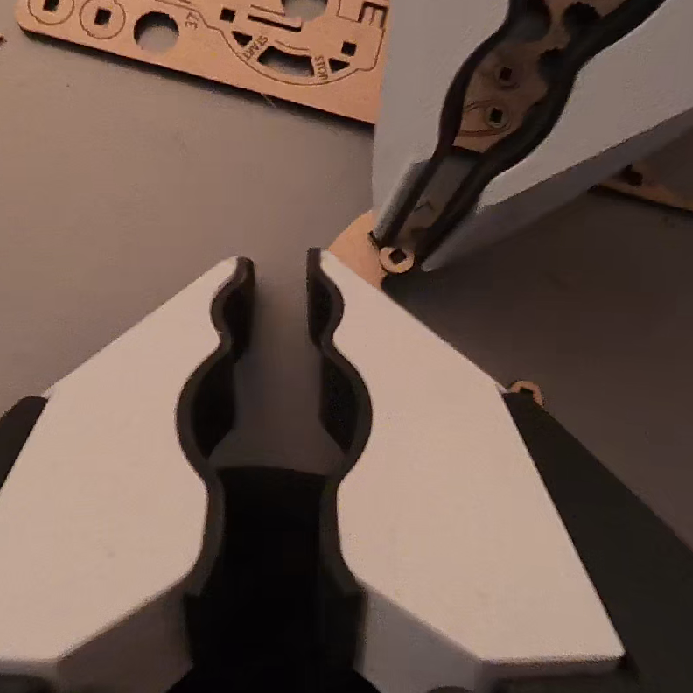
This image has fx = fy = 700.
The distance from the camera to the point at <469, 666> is 6.6 cm.
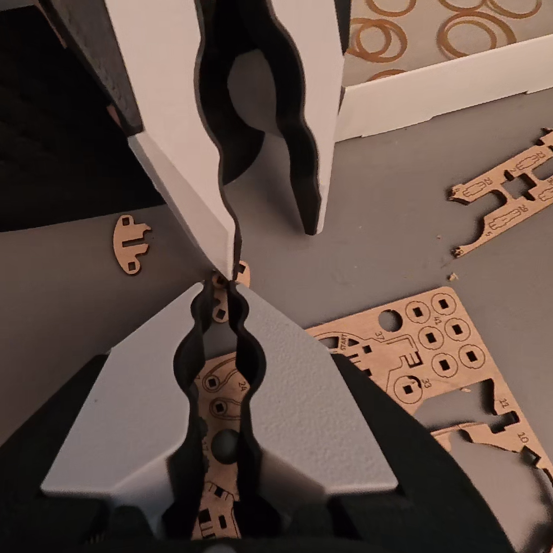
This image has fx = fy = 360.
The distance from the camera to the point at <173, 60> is 10.7 cm.
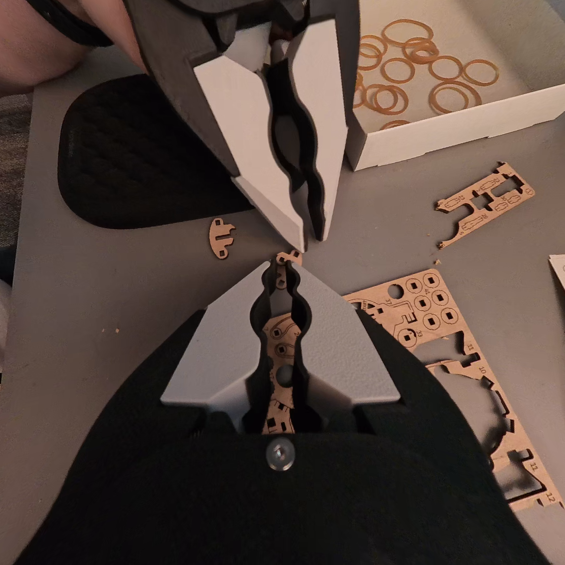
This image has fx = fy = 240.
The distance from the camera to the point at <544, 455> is 13.1 cm.
